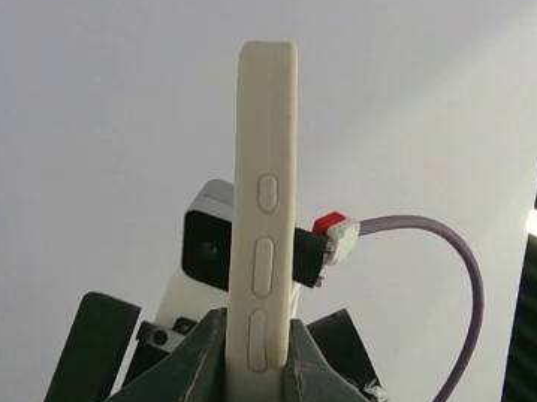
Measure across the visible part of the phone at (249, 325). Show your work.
Physical size ≈ 1.2 cm
Opposite edges: (228, 325), (289, 327)
Size in pixels = √((289 − 228)² + (327 − 325)²) = 61 px
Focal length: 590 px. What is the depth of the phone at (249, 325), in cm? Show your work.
Depth = focal length × physical size / size in pixels = 590 × 1.2 / 61 = 11.6 cm
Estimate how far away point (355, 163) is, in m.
0.792
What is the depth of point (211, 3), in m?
0.652
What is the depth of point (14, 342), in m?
0.721
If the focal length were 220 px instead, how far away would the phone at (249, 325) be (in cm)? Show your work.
Depth = focal length × physical size / size in pixels = 220 × 1.2 / 61 = 4.3 cm
